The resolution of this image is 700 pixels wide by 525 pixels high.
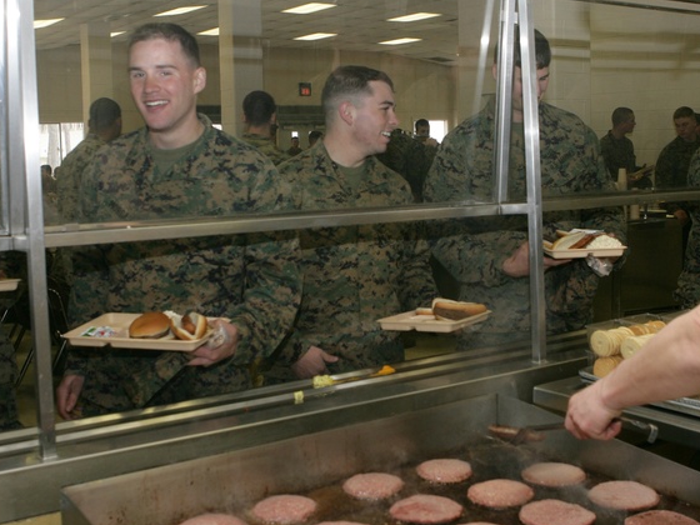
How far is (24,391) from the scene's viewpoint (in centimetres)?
524

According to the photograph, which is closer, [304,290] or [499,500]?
[499,500]

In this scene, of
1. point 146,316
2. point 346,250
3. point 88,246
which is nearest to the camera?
point 146,316

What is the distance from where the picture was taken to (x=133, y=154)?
196 cm

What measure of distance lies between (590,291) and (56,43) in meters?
2.14

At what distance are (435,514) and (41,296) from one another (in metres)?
0.80

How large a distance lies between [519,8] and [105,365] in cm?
149

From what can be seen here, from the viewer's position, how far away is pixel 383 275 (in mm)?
2852

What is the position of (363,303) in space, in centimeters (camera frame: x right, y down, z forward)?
(4, 13, 282)

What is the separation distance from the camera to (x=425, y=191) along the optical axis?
2.47 metres

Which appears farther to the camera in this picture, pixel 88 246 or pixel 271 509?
pixel 88 246

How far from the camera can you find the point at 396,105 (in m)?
2.48

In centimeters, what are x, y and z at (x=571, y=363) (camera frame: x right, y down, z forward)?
(56, 25, 220)

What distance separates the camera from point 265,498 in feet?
5.48

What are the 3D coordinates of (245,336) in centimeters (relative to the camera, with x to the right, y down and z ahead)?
(-27, 19, 230)

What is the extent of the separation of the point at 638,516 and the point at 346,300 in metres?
1.41

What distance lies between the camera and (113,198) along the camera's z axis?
1851 millimetres

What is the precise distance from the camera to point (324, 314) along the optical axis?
9.27 ft

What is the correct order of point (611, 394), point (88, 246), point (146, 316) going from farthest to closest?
point (88, 246) > point (146, 316) > point (611, 394)

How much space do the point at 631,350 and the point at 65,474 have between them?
1213 mm

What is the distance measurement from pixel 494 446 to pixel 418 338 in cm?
253

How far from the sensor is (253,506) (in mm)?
1653

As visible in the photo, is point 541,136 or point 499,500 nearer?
point 499,500
